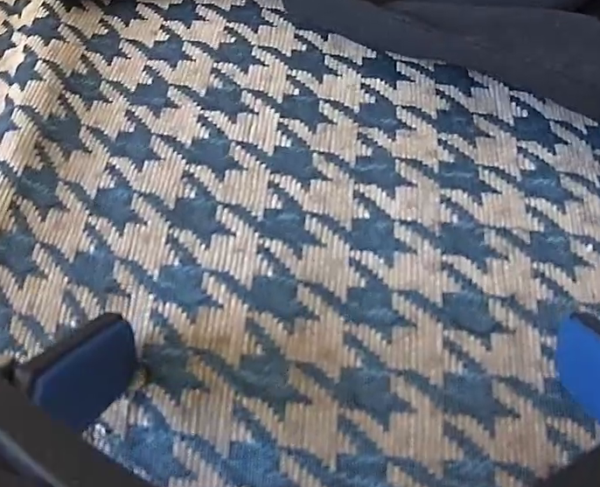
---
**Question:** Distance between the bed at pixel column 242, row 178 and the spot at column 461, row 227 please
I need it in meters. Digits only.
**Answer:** 0.062

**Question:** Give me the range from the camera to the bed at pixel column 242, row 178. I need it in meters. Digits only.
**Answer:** 0.183

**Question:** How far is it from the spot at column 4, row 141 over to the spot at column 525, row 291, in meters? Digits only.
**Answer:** 0.156

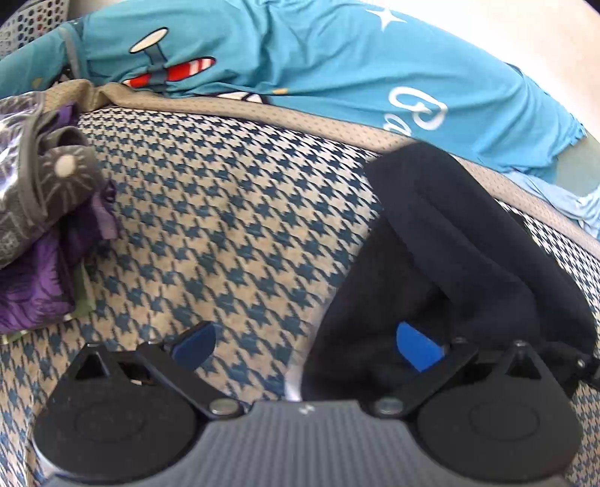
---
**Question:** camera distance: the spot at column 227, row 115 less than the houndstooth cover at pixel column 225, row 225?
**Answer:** No.

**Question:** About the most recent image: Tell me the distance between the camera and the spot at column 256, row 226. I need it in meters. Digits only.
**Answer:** 0.223

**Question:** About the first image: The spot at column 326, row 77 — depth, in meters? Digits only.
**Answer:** 0.205

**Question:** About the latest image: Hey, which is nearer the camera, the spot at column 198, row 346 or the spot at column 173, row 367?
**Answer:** spot at column 173, row 367

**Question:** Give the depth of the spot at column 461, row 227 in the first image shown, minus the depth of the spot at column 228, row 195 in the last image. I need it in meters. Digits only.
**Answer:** -0.057

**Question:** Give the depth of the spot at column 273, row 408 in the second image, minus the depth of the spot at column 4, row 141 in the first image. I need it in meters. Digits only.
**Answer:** -0.123

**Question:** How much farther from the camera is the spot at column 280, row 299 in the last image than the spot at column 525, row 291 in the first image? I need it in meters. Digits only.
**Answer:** 0.035

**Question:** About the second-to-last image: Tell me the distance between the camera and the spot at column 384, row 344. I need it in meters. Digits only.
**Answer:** 0.155

